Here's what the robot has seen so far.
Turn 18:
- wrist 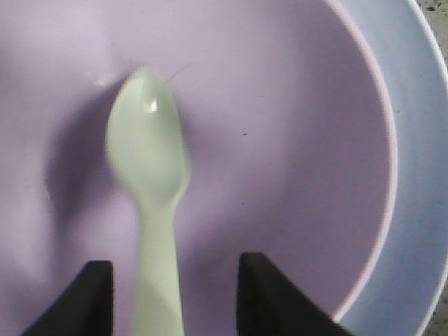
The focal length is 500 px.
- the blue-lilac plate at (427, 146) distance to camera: 0.20 m.
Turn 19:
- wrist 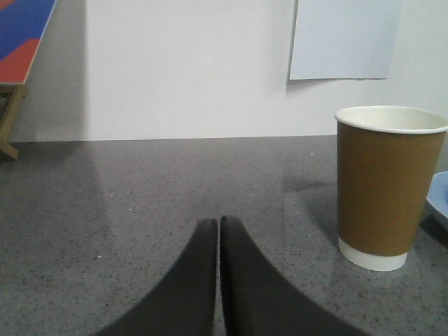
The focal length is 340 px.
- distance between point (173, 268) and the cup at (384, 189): 0.24 m.
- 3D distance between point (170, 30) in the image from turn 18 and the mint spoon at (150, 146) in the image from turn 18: 0.04 m.
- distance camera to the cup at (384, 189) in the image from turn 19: 0.28 m.
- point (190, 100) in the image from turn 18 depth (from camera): 0.18 m.
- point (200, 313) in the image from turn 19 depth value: 0.06 m.
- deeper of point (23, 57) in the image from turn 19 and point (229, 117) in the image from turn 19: Point (229, 117) in the image from turn 19.
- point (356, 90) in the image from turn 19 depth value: 0.68 m.
